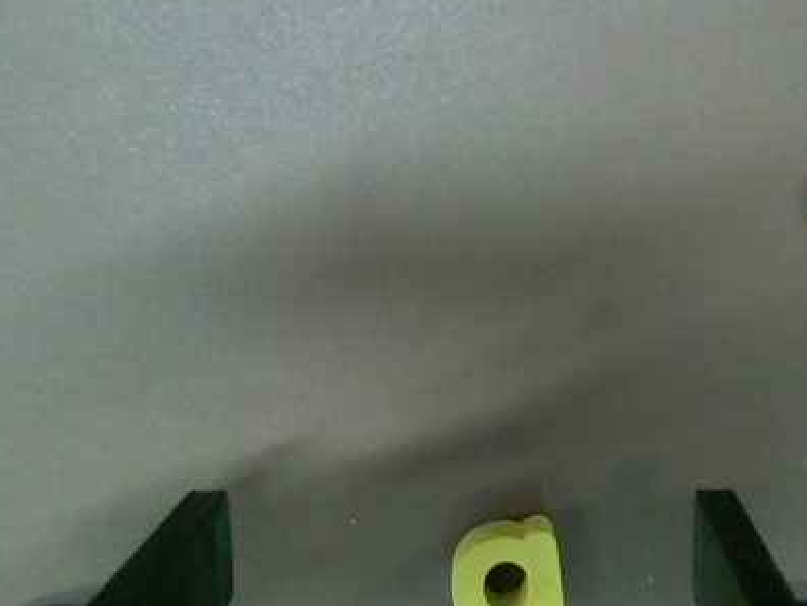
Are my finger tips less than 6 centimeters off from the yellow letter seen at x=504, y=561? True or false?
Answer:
true
